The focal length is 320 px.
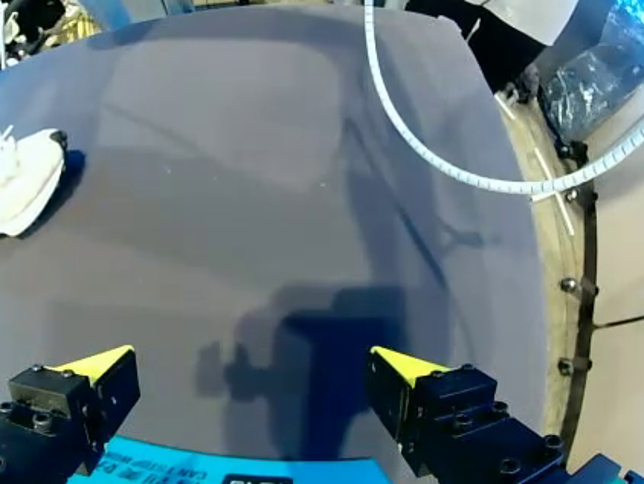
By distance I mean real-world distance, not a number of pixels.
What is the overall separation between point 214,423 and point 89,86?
1.673 feet

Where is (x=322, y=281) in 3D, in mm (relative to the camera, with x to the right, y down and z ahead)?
(1, 39, 316)

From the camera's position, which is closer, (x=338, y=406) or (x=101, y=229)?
(x=338, y=406)

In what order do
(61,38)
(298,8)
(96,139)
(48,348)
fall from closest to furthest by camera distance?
(48,348) → (96,139) → (298,8) → (61,38)

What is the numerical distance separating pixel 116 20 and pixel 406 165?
874 millimetres

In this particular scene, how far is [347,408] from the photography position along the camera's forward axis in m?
0.28

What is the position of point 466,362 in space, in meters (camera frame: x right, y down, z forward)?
(0.159, 0.126, 0.305)

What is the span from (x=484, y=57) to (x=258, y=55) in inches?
25.18

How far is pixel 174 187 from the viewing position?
1.081ft

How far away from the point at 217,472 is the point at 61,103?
1.814ft

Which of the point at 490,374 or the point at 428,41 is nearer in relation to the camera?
the point at 490,374

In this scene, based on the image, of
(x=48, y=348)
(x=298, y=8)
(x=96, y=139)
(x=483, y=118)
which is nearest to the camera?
(x=48, y=348)

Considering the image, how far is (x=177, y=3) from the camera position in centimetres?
71.0

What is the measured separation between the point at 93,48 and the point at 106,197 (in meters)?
0.34

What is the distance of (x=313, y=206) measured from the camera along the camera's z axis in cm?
33.8

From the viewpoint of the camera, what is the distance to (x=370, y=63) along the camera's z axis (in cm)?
40.8

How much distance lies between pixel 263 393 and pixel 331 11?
22.10 inches

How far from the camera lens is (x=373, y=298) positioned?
12.45 inches

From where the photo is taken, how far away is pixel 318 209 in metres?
0.34

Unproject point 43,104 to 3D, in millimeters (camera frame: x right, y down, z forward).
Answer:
(-451, -234, 351)

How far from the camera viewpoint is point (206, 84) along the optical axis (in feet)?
1.24

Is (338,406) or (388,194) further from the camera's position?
(388,194)

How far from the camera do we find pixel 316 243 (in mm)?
327
